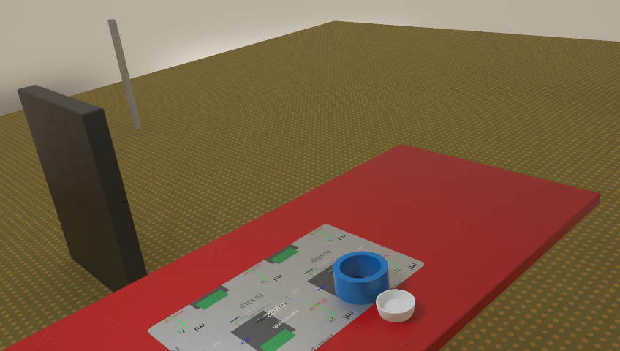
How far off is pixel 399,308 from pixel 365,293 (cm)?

6.4

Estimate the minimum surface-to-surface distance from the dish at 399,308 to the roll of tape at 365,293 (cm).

0.8

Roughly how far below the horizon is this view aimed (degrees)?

24

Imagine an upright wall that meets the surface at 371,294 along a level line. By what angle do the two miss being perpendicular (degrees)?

90

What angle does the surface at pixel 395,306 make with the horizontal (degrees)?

0

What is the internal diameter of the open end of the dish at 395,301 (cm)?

6.2

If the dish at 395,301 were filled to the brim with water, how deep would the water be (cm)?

1.7

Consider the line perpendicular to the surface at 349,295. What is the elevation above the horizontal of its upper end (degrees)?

0

